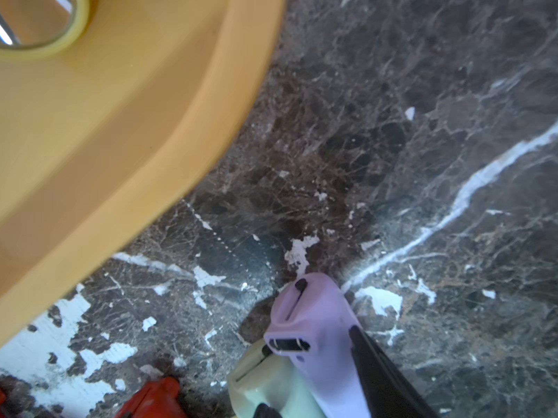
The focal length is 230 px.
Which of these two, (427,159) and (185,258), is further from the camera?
(185,258)

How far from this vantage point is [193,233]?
0.124 m

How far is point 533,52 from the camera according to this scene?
3.58 inches

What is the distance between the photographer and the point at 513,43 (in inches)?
3.57

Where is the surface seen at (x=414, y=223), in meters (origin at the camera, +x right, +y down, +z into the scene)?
(0.067, 0.007, 0.113)

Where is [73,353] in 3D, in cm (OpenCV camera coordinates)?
(-12.8, 8.4, 15.1)

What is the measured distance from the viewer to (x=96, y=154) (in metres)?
0.113

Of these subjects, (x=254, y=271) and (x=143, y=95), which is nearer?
(x=143, y=95)

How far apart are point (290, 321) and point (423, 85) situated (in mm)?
108

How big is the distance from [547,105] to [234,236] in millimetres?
150

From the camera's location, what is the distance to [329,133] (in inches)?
4.18

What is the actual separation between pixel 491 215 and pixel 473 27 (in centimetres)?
7.7

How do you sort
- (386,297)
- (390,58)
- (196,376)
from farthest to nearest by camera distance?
1. (196,376)
2. (386,297)
3. (390,58)

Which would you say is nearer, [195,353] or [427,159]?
[427,159]

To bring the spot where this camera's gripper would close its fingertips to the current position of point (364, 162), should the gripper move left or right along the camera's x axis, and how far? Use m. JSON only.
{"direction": "right", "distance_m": 0.036}

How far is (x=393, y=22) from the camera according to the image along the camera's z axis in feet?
0.301

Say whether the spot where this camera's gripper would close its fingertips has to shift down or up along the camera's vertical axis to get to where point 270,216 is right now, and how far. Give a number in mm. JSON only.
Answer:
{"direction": "up", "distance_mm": 47}

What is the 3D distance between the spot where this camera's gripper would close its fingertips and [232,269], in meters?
0.048

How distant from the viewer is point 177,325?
5.50 inches

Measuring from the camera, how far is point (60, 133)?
0.111 m

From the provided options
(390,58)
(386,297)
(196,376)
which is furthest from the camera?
(196,376)

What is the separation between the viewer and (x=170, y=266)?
0.130m

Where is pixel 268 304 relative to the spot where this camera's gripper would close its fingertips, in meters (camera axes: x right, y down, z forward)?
(-0.010, -0.001, 0.036)

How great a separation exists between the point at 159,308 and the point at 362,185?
129 mm

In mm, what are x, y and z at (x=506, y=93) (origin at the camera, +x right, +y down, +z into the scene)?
(97, -46, 96)

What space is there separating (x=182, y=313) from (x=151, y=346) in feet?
0.101

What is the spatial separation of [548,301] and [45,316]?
0.283m
